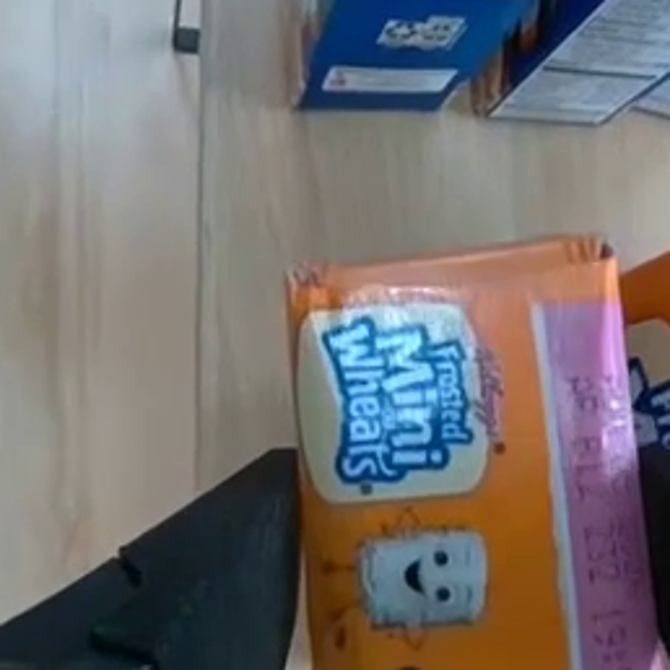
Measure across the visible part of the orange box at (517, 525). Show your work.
Real size ≈ 3.9 cm
Edge pixels: (306, 540), (643, 517)
Size in pixels = √((643 − 306)² + (540 − 517)²) = 338 px
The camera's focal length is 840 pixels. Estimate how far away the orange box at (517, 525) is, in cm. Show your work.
Distance = focal length × real size / size in pixels = 840 × 3.9 / 338 = 9.7 cm
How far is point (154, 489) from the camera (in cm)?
34.2
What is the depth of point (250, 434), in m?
0.21
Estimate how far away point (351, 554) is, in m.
0.09
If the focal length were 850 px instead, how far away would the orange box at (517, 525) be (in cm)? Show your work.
Distance = focal length × real size / size in pixels = 850 × 3.9 / 338 = 9.8 cm
